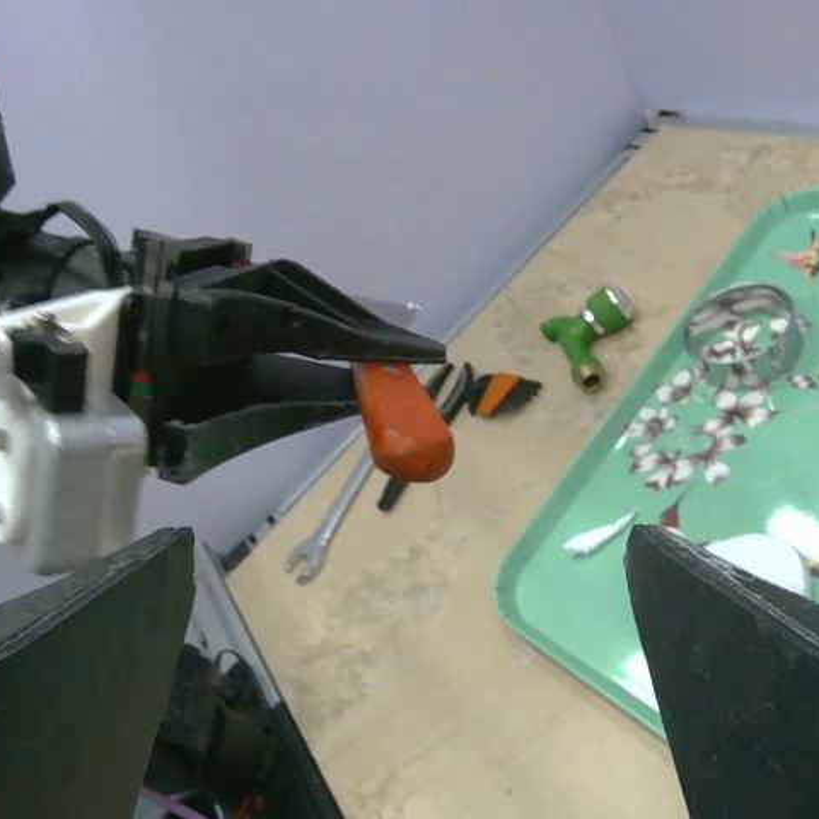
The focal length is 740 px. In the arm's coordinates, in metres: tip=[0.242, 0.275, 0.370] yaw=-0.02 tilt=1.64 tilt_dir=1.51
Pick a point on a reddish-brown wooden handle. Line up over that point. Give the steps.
Reddish-brown wooden handle: at (410, 435)
Going straight down, the gripper lands: below the image
Offset right in the image ≈ -0.017 m
Offset up in the image ≈ 0.068 m
Image right, in the arm's axes = (cos(yaw), sin(yaw)) = (cos(-0.02), sin(-0.02)) = (1.000, -0.020)
Image up, in the arm's axes = (-sin(yaw), cos(yaw)) = (0.020, 1.000)
Move = offset right * image right + offset up * image up = -0.017 * (1.000, -0.020) + 0.068 * (0.020, 1.000) = (-0.016, 0.068) m
Target = tip + move = (0.242, 0.275) + (-0.016, 0.068) = (0.226, 0.343) m
Length of the move = sqrt((-0.016)^2 + 0.068^2) = 0.070 m
Lined up already (within 0.02 m)? 0.070 >= 0.02, so no
